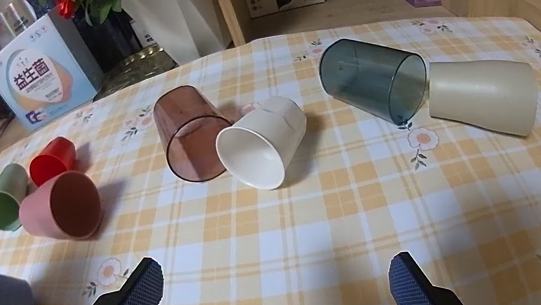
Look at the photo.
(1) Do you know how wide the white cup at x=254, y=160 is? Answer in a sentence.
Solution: The white cup at x=254, y=160 measures 5.5 centimetres across.
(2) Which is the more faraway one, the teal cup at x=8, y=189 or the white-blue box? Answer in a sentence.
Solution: Between the teal cup at x=8, y=189 and the white-blue box, the one lying at greater depth is the white-blue box.
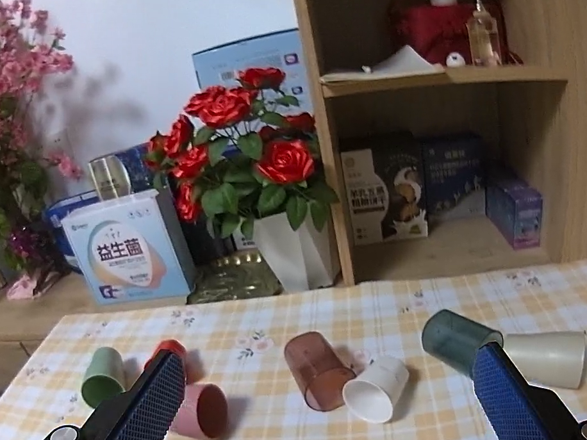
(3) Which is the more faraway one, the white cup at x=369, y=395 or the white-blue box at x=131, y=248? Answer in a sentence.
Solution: Between the white cup at x=369, y=395 and the white-blue box at x=131, y=248, the one lying at greater depth is the white-blue box.
